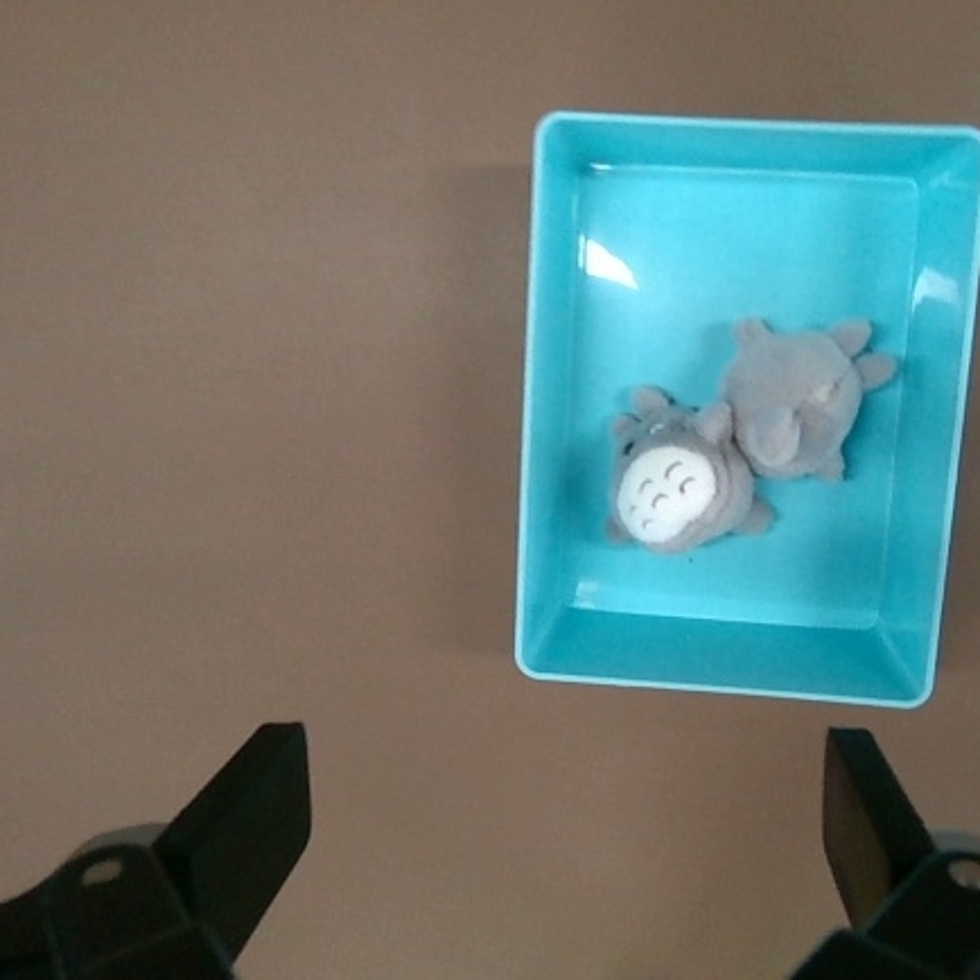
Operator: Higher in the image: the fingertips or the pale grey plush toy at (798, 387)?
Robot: In the image, the pale grey plush toy at (798, 387) appears higher than the fingertips.
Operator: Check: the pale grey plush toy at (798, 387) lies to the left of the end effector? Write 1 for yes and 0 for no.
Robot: 0
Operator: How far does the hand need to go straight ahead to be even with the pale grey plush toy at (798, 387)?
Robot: It's 36cm.
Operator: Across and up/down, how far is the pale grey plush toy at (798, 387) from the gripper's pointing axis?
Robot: It's 11cm to the right and 7cm up.
